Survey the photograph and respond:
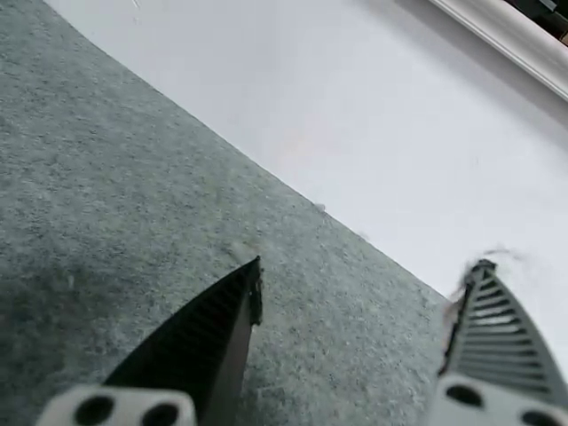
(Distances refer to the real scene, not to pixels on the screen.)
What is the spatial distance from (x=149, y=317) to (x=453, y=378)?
20.8 centimetres

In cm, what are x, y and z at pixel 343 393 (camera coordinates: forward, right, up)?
(28.8, 4.3, -12.9)

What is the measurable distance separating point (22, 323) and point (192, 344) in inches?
6.30

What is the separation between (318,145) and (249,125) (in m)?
0.087

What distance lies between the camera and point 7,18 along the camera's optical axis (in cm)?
43.7

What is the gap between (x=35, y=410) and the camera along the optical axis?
0.586ft

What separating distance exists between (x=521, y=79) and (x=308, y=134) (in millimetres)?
219

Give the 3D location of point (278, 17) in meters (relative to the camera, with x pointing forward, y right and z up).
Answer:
(0.427, -0.006, 0.208)

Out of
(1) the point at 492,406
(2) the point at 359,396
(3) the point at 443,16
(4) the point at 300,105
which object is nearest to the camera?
(1) the point at 492,406

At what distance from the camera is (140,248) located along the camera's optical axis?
286 millimetres

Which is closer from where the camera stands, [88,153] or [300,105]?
[88,153]

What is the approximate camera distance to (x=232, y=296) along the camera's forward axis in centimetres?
11.3

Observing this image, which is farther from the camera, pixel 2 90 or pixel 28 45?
pixel 28 45

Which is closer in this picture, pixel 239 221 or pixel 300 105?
pixel 239 221

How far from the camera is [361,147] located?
1.495ft

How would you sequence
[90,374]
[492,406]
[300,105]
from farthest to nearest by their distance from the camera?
[300,105] → [90,374] → [492,406]

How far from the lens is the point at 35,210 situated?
263 millimetres

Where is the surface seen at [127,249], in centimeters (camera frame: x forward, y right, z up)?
(28.0, -10.9, -2.5)

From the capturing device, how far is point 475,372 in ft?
0.271

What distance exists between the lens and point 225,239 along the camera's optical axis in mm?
349

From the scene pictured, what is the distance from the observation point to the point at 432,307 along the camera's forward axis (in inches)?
18.36

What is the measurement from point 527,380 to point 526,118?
0.395m

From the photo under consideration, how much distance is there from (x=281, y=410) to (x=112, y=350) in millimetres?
108
